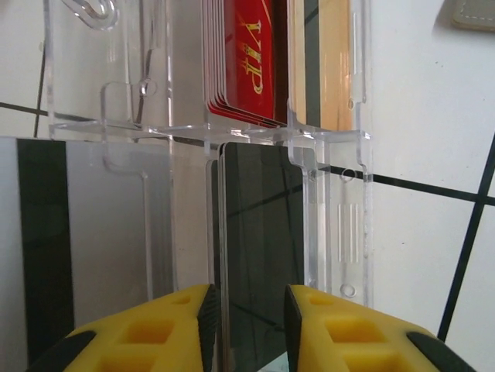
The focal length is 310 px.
the black card at pixel (x=259, y=232) side-to-side offset from the fingertips (centimetres; count left as positive): -0.3
jaw tips to the orange-yellow card at pixel (x=334, y=62) forward along the tool axis (centimetres): 7.9
hand-cam up/down offset from the gripper's centerline to the orange-yellow card at pixel (x=334, y=62) (centimetres; positive means down): -6.2
up-down alignment to the red card at pixel (x=251, y=62), tool frame (centimetres; use signs: + is down): -6.4
the orange-yellow card at pixel (x=334, y=62) horizontal side vs hand: right
the black card at pixel (x=259, y=232) forward distance from tips along the gripper's axis (centimetres): 2.6
